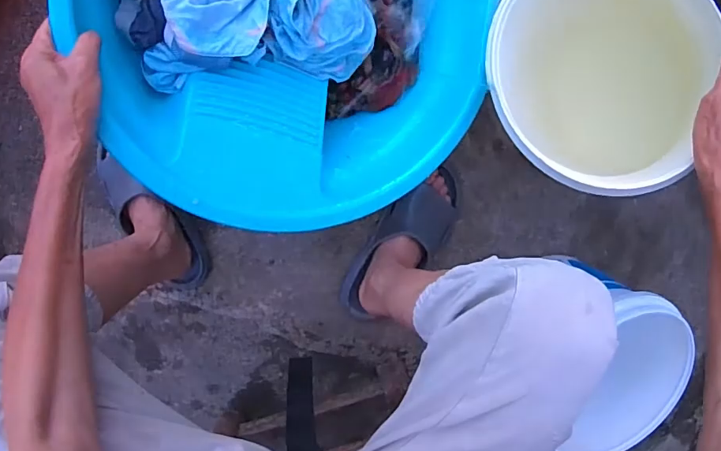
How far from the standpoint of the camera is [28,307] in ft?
0.89

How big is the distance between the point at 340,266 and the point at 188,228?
23.0 cm

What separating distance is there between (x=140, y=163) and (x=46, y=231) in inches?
4.44

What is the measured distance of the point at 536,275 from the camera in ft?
1.06

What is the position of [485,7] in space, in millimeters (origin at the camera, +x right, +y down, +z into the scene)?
(143, -254, 512)

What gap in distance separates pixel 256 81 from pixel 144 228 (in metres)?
0.26

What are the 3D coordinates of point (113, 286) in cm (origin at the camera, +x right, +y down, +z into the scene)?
(-27.5, 7.1, 48.6)

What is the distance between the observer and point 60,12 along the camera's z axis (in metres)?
0.31

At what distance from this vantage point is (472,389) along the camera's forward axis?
342mm

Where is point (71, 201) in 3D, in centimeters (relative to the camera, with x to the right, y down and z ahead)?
(-21.5, -1.3, 31.3)

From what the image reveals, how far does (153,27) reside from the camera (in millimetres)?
419

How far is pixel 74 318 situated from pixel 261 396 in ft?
1.72

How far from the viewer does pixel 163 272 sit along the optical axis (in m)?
0.60

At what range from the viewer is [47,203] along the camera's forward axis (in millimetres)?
300

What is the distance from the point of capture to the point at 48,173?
303 millimetres

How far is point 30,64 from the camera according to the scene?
0.30 m
